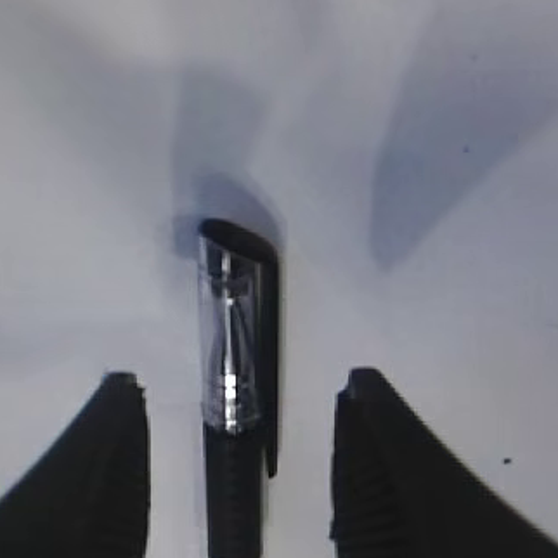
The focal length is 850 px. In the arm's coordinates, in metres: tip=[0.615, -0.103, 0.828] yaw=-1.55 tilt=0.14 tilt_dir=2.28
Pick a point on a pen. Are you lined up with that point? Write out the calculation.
Pen: at (240, 352)
Going straight down, the gripper lands at: (247, 313)
Error right in the image ~ -0.001 m
Error up in the image ~ -0.007 m
Image right, in the arm's axes = (cos(yaw), sin(yaw)) = (cos(-1.55), sin(-1.55)) = (0.021, -1.000)
Image up, in the arm's axes = (-sin(yaw), cos(yaw)) = (1.000, 0.021)
Move = error right * image right + error up * image up = -0.001 * (0.021, -1.000) + (-0.007) * (1.000, 0.021) = (-0.007, 0.001) m
Target = tip + move = (0.615, -0.103) + (-0.007, 0.001) = (0.608, -0.102) m
Distance to move = sqrt((-0.007)**2 + 0.001**2) = 0.007 m
Lined up (within 0.02 m)? 0.007 < 0.02, so yes
